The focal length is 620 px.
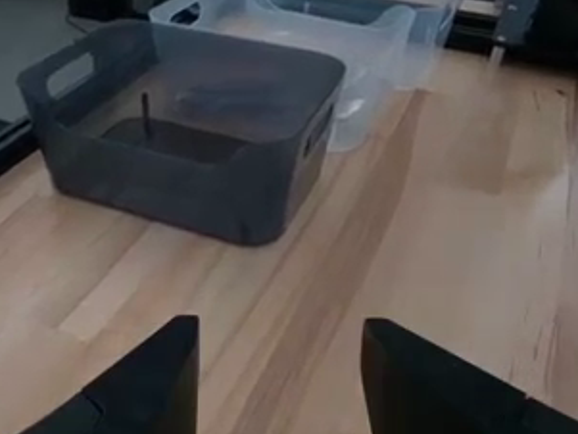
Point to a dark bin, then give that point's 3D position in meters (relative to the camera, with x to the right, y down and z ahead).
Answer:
(181, 135), at (-0.089, -0.066, 0.506)

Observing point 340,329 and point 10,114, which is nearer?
point 340,329

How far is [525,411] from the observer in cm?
7.3

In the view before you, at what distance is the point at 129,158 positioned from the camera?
0.384 meters

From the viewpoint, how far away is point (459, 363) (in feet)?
0.284

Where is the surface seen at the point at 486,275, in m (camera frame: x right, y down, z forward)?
(0.121, 0.037, 0.397)

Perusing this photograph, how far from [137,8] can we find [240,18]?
2.625 metres

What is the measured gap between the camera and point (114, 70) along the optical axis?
0.487m

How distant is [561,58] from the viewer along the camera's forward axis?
25.89 inches

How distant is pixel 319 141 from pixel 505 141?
0.196 m

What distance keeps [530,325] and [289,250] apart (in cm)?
14.8

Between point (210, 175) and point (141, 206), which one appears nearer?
point (210, 175)

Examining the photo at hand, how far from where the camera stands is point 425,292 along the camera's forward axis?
37.9cm

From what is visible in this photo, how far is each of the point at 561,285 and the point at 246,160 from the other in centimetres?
20.9

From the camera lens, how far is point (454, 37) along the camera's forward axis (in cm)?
70.5

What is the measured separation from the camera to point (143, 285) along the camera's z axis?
365 millimetres

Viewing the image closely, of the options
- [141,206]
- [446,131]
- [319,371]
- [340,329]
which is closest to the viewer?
[319,371]

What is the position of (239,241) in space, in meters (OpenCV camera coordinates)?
(-0.033, 0.016, 0.396)
